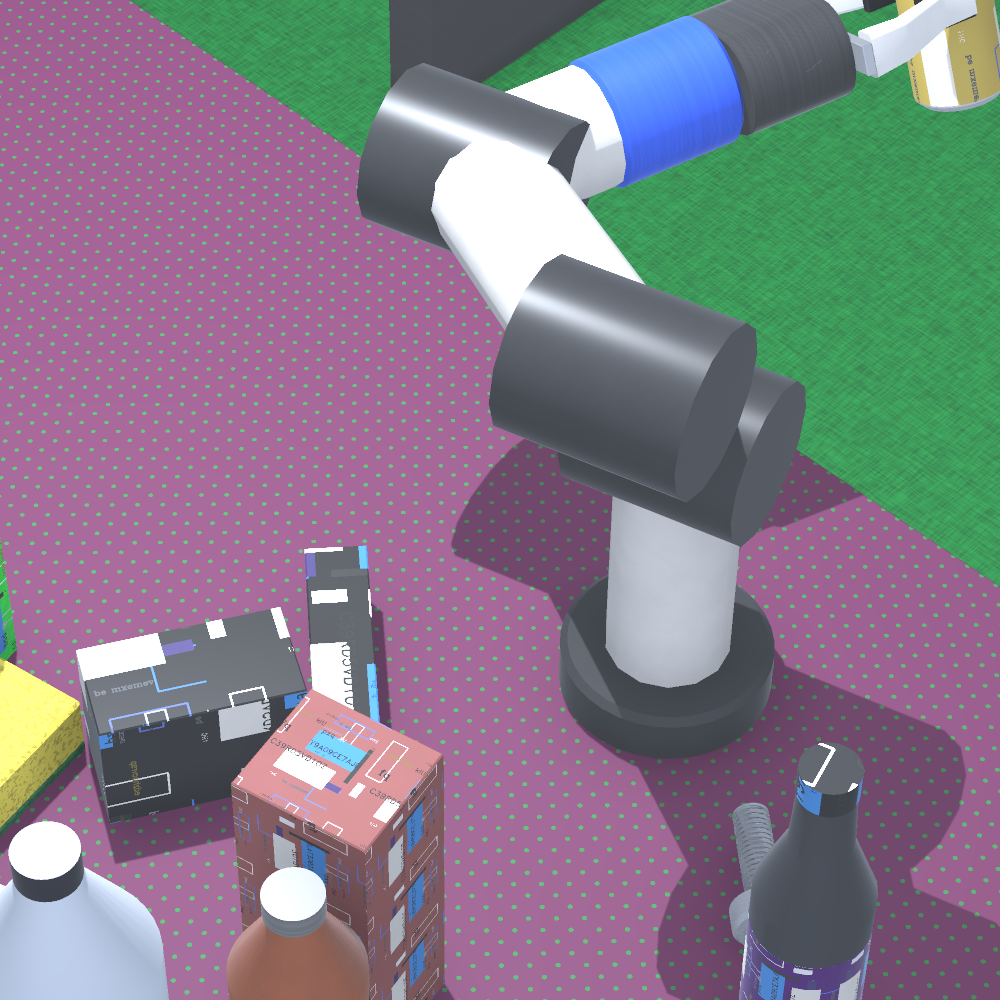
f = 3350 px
How far does the camera sit from pixel (744,329), in metres? Format: JSON
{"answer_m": 1.56}
Can you estimate how far the box located at (185,709) is from the bottle located at (813,891), in metres? Format: JSON
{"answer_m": 0.37}
Is the box located at (185,709) less than 0.9 m away from where the picture was taken? Format: JSON
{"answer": false}
Estimate the distance between the camera and pixel (777,985). Measure in metres. Format: JSON
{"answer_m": 1.61}
distance camera the bottle located at (813,891)
Measure in metres. Format: JSON
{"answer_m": 1.56}
distance camera pixel (644,635)
Measure in metres. Format: JSON
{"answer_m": 1.78}
Estimate the distance between the camera and pixel (26,724). Measure in metres. Format: JSON
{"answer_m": 1.78}
